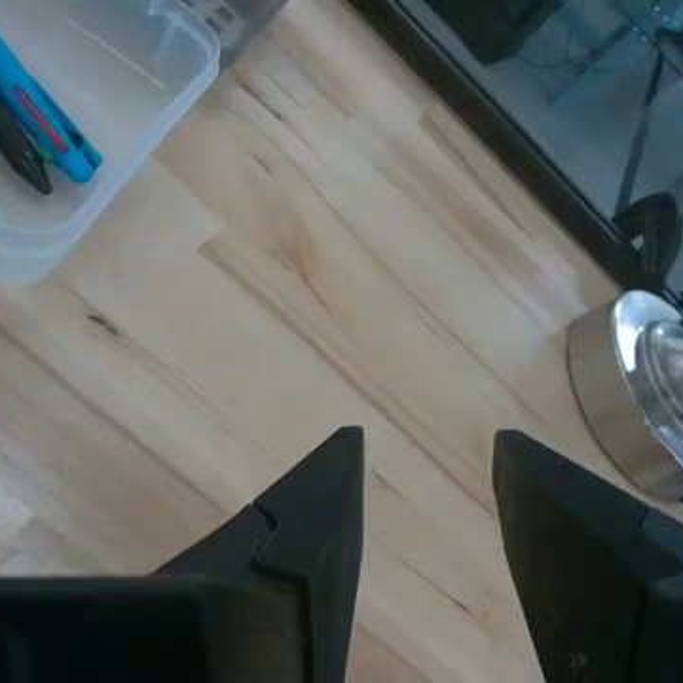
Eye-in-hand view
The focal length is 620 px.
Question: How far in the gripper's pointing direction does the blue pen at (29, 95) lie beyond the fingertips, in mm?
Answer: About 128 millimeters.

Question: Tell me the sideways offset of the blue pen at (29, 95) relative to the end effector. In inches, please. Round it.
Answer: Left 5 inches.

